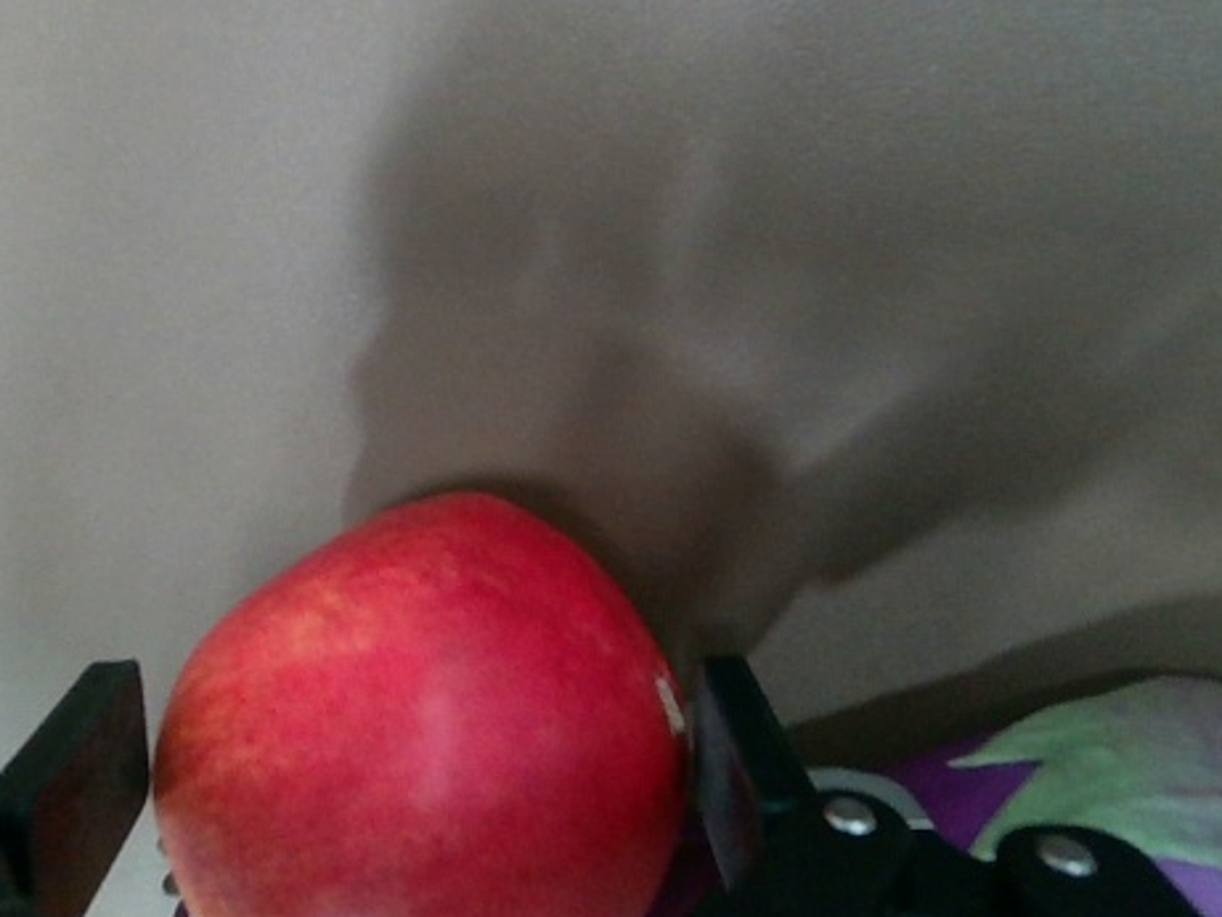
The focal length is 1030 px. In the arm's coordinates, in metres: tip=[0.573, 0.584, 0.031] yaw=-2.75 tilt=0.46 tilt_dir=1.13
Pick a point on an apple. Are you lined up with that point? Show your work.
Apple: at (422, 732)
Going straight down, the gripper lands at: (473, 594)
Gap right in the picture ≈ 0.014 m (as if seen from straight overhead; perspective puts the point's pixel left of the landing spot)
Gap up in the picture ≈ 0.024 m (as if seen from straight overhead; perspective puts the point's pixel below the landing spot)
Picture right, in the arm's axes = (cos(yaw), sin(yaw)) = (cos(-2.75), sin(-2.75)) = (-0.924, -0.382)
Picture up, in the arm's axes = (-sin(yaw), cos(yaw)) = (0.382, -0.924)
Move = gap right · picture right + gap up · picture up = 0.014 · (-0.924, -0.382) + 0.024 · (0.382, -0.924) = (-0.004, -0.028) m
New position = tip + move = (0.573, 0.584) + (-0.004, -0.028) = (0.569, 0.556) m
Distance to move = √((-0.004)² + (-0.028)²) = 0.028 m
Lined up (within 0.02 m)? 0.028 ≥ 0.02, so no
